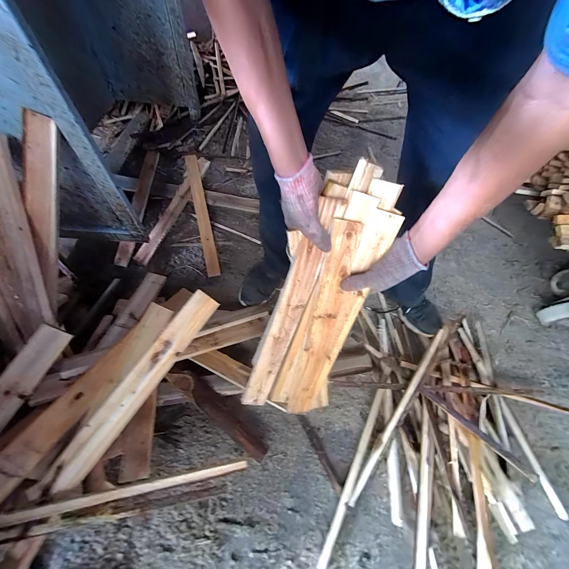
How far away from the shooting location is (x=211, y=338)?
65.7 centimetres

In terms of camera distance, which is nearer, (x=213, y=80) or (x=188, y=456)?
(x=188, y=456)

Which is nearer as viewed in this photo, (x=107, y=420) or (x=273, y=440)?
(x=107, y=420)

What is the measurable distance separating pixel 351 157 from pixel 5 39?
1.23 m

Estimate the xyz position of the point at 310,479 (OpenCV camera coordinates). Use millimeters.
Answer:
(63, 475, 609)

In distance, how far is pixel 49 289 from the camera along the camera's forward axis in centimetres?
50.8

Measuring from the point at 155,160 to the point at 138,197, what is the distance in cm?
17.2

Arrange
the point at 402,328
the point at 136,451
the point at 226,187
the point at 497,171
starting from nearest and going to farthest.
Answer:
1. the point at 497,171
2. the point at 136,451
3. the point at 402,328
4. the point at 226,187

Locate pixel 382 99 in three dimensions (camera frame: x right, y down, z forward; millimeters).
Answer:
(593, -1118, 1507)

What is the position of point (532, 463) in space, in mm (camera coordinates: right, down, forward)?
(666, 481, 671)

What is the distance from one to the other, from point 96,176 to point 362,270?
585mm

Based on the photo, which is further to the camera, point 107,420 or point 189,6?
point 189,6

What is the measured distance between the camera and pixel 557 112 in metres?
0.24

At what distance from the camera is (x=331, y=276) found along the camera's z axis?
45.7 cm

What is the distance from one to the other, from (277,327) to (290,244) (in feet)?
0.56

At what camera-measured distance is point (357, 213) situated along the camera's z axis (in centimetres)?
43.0

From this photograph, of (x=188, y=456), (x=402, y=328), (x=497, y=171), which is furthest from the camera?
(x=402, y=328)

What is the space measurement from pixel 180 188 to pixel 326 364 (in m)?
0.80

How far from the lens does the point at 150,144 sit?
107.9 centimetres

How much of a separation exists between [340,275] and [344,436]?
18.51 inches

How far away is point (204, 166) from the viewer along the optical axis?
0.96 m

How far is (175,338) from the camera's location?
486mm

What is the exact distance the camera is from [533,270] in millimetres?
993
